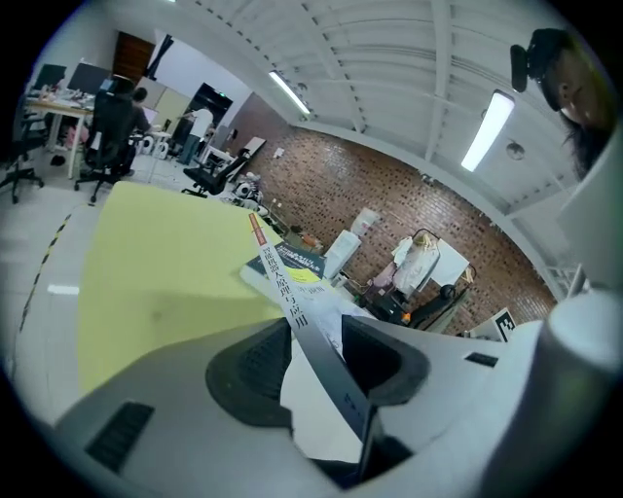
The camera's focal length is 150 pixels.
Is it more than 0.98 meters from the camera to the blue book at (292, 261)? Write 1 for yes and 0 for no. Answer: 0
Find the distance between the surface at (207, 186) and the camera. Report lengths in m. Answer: ~1.60 meters.
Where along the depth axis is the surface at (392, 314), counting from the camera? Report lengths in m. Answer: ~1.41 meters.
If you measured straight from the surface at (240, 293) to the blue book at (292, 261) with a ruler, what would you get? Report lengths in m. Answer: ~0.19 meters.
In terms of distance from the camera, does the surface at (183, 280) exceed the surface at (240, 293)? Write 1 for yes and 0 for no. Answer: 0
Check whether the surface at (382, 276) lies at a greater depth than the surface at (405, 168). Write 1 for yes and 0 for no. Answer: 0
